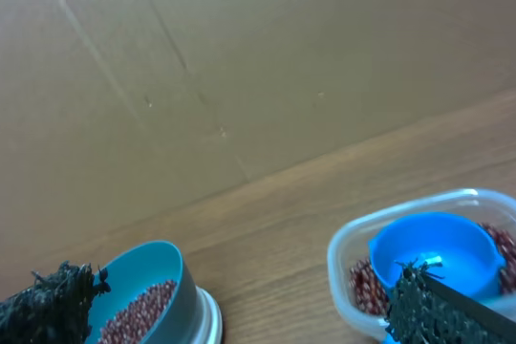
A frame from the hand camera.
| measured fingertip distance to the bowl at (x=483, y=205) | 26.4 cm |
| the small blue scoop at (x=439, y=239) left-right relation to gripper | right |
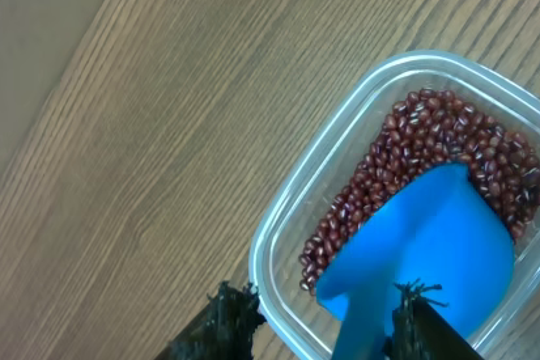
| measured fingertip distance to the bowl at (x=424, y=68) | 13.9 cm |
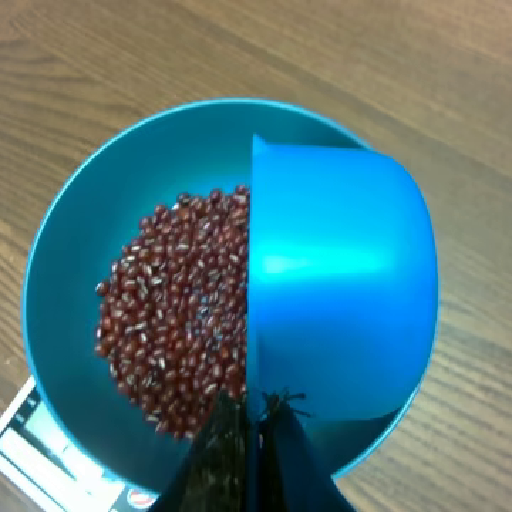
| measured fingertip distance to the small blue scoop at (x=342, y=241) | 4.4 cm |
